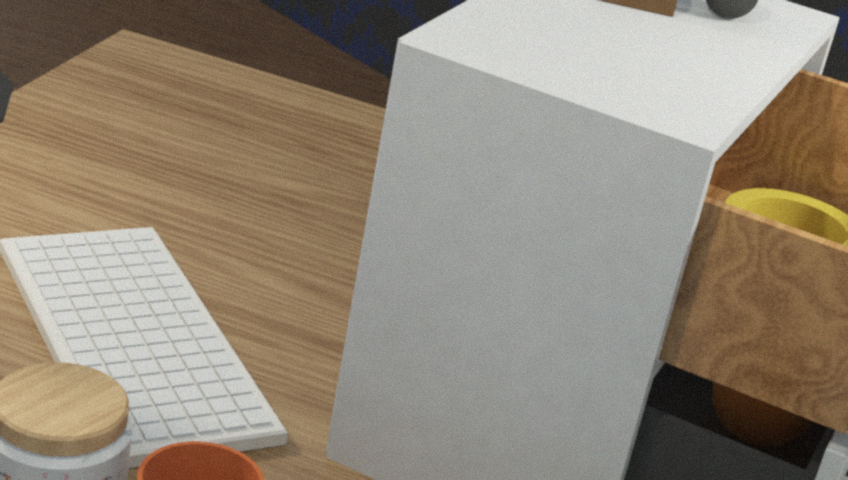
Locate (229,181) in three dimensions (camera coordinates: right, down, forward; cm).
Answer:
(-18.1, -5.5, 147.6)

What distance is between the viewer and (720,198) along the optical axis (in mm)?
1225

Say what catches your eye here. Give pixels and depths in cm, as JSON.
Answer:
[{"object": "keyboard", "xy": [142, 337], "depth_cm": 119.4}]

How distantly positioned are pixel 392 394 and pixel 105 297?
0.278 m

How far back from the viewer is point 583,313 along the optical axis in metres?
0.989

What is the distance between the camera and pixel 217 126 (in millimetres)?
1577

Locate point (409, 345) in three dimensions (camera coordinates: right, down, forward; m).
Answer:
(-0.010, 0.070, 1.058)

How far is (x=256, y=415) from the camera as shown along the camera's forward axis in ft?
3.696

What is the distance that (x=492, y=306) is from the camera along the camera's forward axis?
1018mm

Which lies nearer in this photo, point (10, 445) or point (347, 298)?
point (10, 445)

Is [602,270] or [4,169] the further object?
[4,169]

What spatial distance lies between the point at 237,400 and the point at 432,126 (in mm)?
276

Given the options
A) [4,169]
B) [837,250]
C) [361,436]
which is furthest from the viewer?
[4,169]

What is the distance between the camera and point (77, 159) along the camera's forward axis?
4.797ft

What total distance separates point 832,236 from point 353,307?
0.369 m

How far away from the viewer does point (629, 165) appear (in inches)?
36.97

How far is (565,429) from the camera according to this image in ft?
3.368

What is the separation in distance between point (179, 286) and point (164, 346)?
9.2 cm
